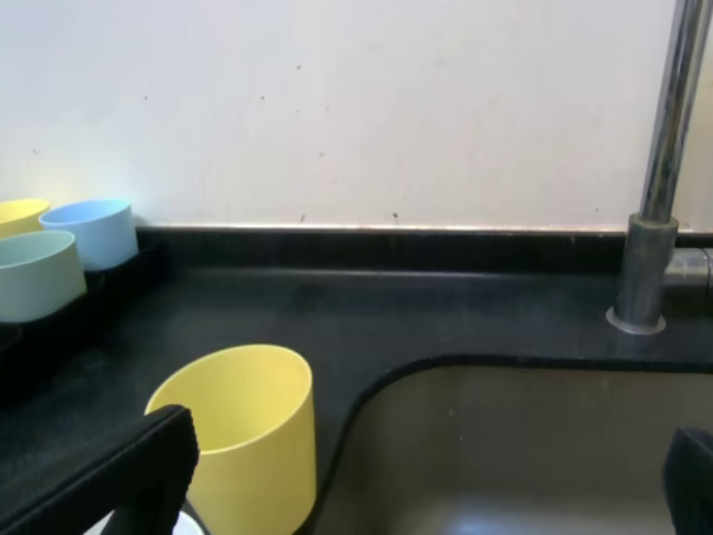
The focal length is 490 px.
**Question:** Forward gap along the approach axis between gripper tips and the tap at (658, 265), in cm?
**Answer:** 26.9

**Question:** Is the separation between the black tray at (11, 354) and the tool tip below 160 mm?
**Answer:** No

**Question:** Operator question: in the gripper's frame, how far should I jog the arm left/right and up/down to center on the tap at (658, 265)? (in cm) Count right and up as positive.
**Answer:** (+17.3, -9.8)

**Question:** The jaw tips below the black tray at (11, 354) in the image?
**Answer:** Yes

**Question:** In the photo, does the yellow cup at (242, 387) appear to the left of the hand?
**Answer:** Yes

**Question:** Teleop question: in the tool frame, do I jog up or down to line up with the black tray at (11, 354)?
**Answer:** down

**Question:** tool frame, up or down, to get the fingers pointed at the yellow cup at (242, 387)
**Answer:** down

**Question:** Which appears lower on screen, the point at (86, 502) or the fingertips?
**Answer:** The point at (86, 502)

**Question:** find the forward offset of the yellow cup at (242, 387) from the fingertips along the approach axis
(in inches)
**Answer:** 5.3

